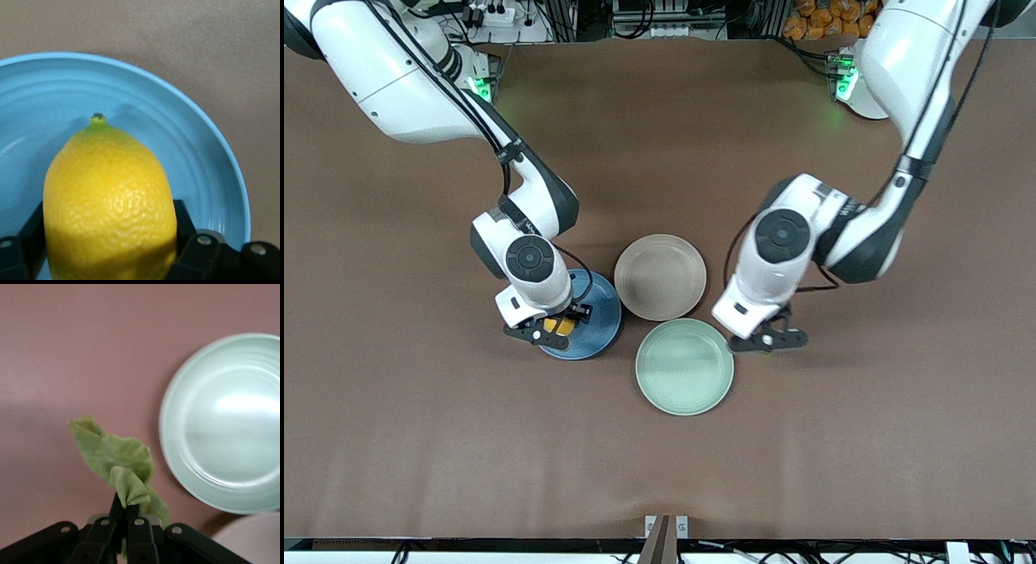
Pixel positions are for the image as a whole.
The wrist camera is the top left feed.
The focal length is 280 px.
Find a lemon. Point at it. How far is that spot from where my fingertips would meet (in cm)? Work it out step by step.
Where the fingertips would meet: at (112, 209), depth ≈ 16.4 cm
Lemon: at (110, 194), depth ≈ 10.8 cm
Ahead = object depth − fingertip depth = 10.8 − 16.4 = -5.6 cm
Right of the fingertips ≈ 0.3 cm
Down from the fingertips ≈ -2.6 cm
Distance = √(ahead² + right² + down²) = √((-5.6)² + 0.3² + (-2.6)²) = 6.2 cm
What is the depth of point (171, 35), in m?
0.159
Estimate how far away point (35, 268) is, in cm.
12.3
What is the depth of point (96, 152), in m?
0.118
